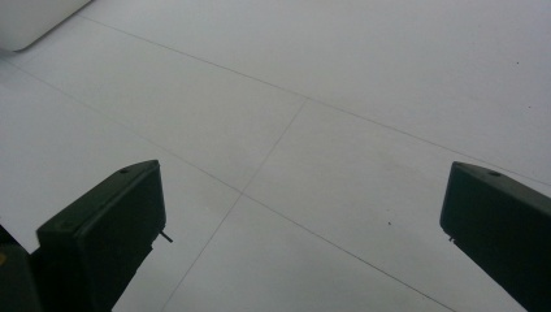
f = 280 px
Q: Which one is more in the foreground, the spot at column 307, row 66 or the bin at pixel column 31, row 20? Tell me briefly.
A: The spot at column 307, row 66, I think.
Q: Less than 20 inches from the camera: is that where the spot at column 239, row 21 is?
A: Yes
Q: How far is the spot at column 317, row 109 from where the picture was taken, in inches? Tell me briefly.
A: Somewhere near 8.7 inches.
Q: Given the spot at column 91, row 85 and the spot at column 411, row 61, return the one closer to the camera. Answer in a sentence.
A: The nearer one is the spot at column 411, row 61.
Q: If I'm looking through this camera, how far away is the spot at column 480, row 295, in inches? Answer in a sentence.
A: The depth is 5.7 inches.
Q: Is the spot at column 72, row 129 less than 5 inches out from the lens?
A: No
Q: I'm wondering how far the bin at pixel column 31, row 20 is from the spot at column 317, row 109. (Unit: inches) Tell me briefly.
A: About 13.1 inches, straight-line.
